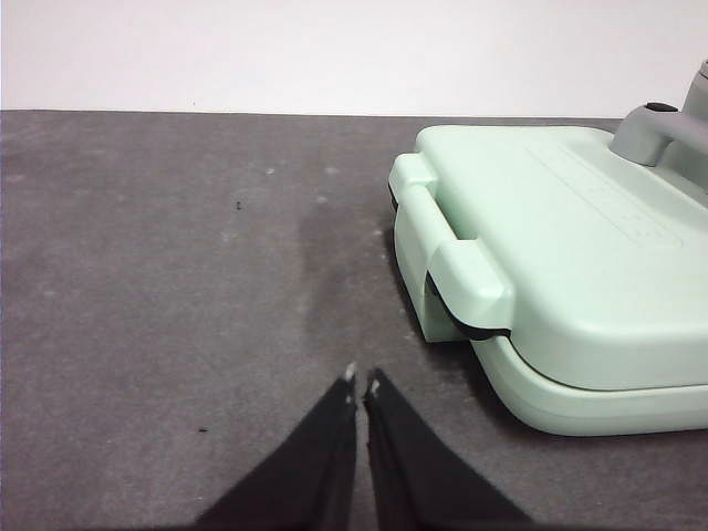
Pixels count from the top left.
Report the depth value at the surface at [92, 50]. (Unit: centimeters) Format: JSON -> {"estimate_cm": 60.3}
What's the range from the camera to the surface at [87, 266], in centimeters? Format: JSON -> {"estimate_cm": 35.6}
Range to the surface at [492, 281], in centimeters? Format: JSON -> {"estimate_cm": 23.1}
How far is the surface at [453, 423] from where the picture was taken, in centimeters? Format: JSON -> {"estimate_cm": 26.2}
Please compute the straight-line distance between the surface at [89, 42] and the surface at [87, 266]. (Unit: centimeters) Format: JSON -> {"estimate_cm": 38.2}
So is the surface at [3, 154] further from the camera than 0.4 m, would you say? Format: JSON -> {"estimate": true}
